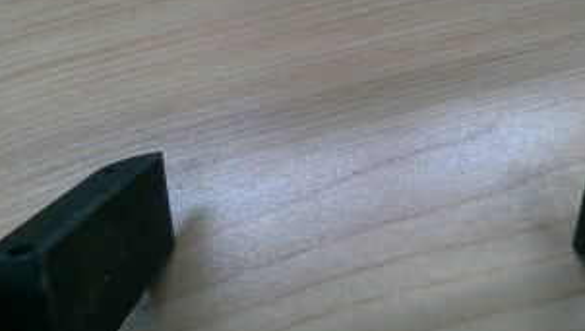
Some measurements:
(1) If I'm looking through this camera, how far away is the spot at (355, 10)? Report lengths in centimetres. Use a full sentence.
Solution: The z-distance from the camera to the spot at (355, 10) is 14.5cm.
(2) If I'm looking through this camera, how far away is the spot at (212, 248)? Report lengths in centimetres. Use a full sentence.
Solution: The z-distance from the camera to the spot at (212, 248) is 11.5cm.
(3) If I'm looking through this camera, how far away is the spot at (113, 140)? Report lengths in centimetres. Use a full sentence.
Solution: The z-distance from the camera to the spot at (113, 140) is 13.0cm.
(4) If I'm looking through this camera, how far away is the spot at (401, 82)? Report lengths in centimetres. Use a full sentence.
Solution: The z-distance from the camera to the spot at (401, 82) is 13.2cm.
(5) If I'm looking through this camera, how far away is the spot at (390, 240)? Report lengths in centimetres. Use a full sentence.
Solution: The z-distance from the camera to the spot at (390, 240) is 11.3cm.
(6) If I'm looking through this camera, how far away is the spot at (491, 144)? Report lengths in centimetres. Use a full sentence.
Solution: The z-distance from the camera to the spot at (491, 144) is 12.2cm.
